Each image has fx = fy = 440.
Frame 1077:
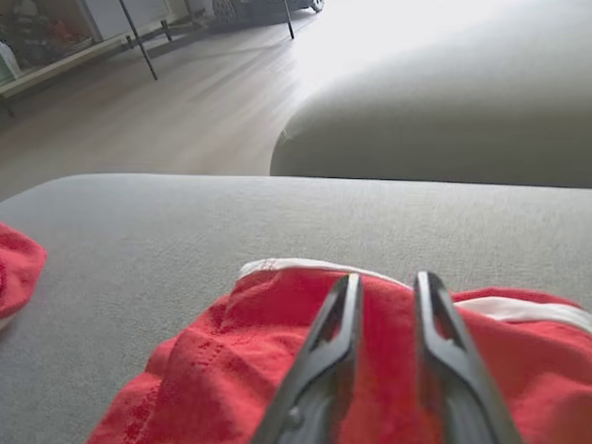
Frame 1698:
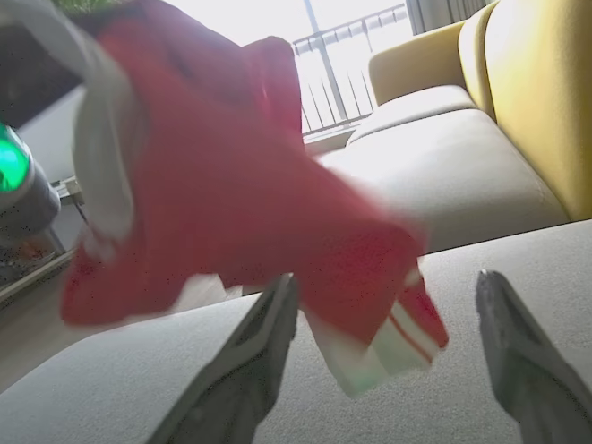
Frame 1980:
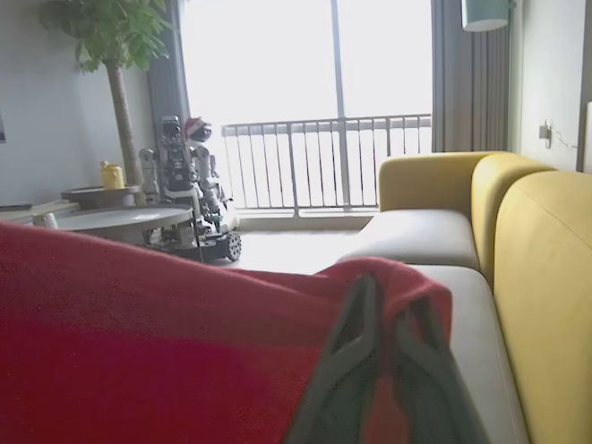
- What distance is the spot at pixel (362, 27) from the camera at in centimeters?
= 375.5
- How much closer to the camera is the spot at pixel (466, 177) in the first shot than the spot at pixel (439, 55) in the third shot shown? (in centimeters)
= 296.0
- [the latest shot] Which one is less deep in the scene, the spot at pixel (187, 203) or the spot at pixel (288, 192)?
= spot at pixel (187, 203)
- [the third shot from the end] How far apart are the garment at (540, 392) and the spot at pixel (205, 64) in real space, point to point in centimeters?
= 243.4
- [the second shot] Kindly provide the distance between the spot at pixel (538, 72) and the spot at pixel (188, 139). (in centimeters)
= 72.0
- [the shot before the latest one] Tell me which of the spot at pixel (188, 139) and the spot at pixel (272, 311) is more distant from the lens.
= spot at pixel (188, 139)
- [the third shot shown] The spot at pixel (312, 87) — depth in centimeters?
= 400.1
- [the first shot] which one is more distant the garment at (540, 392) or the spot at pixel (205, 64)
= spot at pixel (205, 64)
